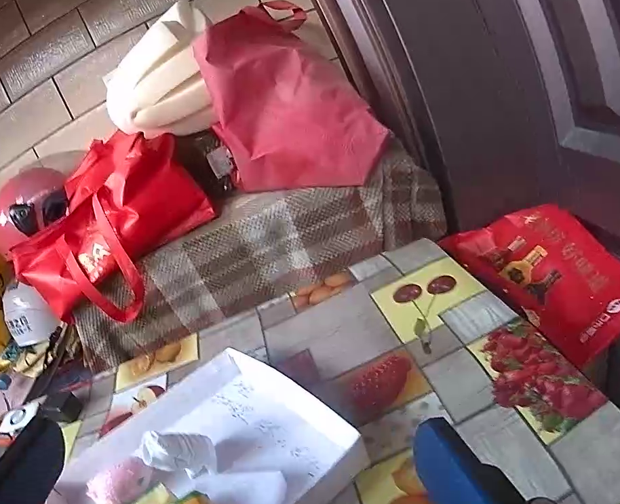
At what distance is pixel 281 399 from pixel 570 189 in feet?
1.93

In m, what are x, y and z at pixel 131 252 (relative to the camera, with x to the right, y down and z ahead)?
(-0.311, -0.003, 0.689)

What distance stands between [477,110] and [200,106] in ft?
1.68

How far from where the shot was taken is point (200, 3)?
877 mm

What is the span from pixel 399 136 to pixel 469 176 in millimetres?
164

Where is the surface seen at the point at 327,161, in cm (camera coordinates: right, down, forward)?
(3.0, -14.4, 66.1)

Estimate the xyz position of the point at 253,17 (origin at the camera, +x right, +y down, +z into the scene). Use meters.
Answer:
(-0.090, -0.458, 0.718)

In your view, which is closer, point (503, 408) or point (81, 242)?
point (503, 408)

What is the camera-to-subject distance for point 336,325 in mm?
546

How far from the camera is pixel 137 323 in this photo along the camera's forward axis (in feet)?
2.51

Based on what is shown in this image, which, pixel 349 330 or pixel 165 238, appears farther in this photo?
pixel 165 238

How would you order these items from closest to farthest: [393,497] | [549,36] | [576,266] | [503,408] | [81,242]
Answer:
[393,497] → [503,408] → [549,36] → [576,266] → [81,242]

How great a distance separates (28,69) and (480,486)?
3.923 ft

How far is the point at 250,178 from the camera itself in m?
0.74

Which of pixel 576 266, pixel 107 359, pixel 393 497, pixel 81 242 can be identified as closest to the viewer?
pixel 393 497

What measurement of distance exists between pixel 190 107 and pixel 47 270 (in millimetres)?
420

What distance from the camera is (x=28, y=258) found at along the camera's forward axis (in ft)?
2.30

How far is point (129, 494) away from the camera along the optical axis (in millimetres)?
348

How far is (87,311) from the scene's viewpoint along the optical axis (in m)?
0.75

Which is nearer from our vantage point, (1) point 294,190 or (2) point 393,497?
(2) point 393,497

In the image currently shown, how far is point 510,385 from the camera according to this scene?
35.2 cm

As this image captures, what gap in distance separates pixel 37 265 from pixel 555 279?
935 mm

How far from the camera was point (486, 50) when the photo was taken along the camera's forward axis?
2.114 feet
